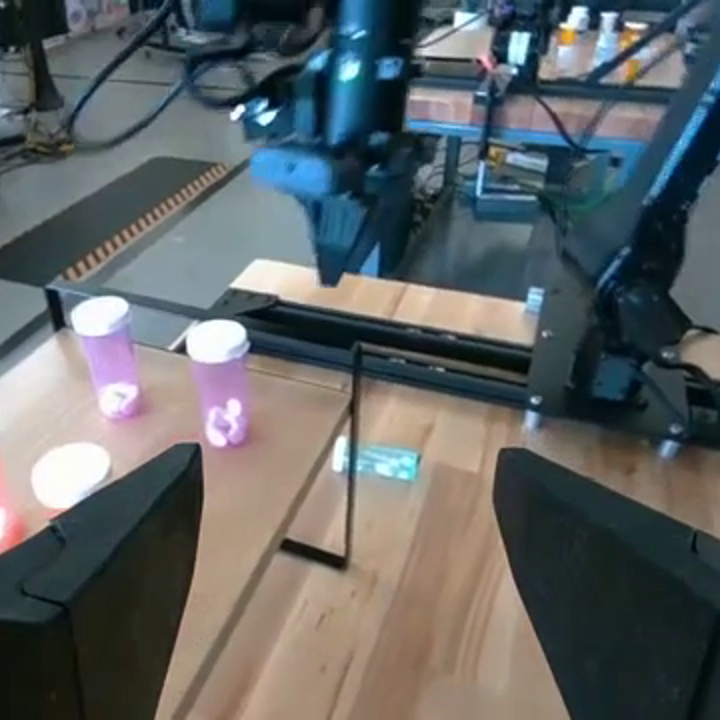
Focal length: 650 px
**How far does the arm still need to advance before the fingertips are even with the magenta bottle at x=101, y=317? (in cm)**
21.0 cm

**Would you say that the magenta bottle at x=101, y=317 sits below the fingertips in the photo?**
No

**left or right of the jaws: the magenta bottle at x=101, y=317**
Left

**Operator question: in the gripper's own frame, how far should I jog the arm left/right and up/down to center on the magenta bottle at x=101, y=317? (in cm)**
Left by 11.0 cm / down by 3.1 cm

